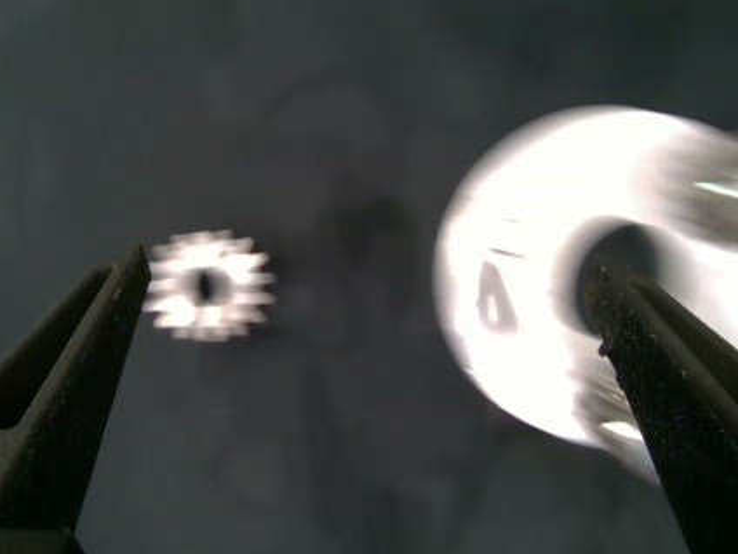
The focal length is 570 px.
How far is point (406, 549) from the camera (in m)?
0.250
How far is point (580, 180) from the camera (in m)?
0.225
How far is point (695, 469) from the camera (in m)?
0.087
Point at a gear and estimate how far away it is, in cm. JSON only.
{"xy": [206, 295], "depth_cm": 23.0}
